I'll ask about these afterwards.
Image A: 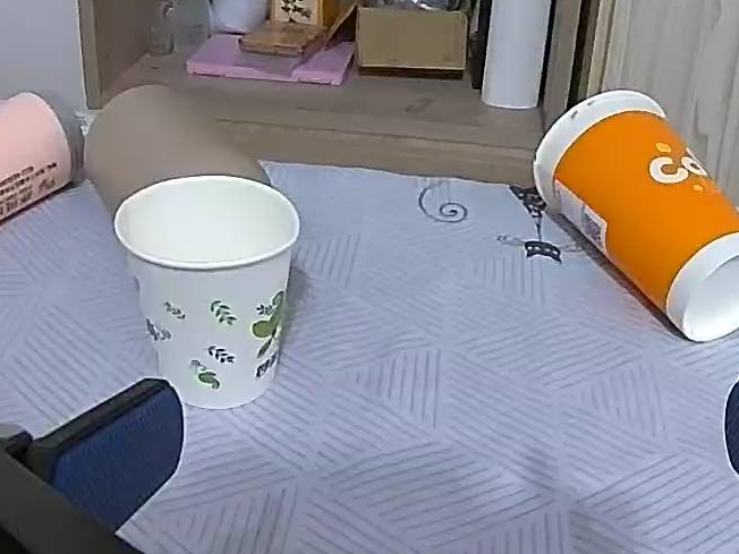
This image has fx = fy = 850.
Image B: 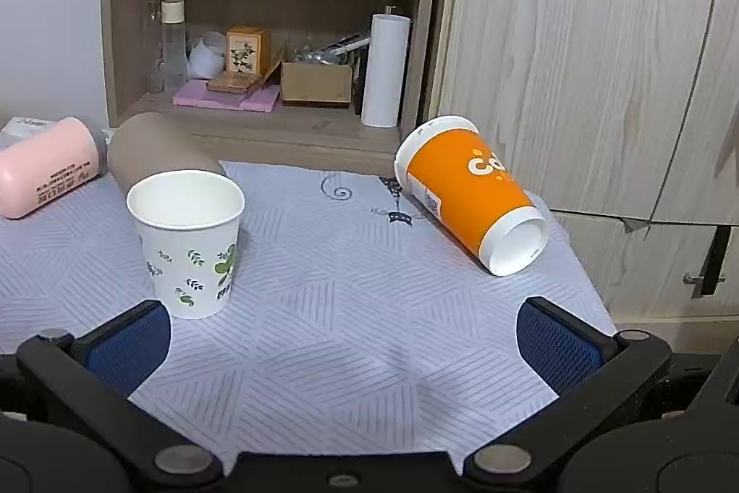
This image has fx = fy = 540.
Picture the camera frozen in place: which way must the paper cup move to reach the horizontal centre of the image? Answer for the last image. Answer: right
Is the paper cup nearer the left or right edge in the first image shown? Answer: left
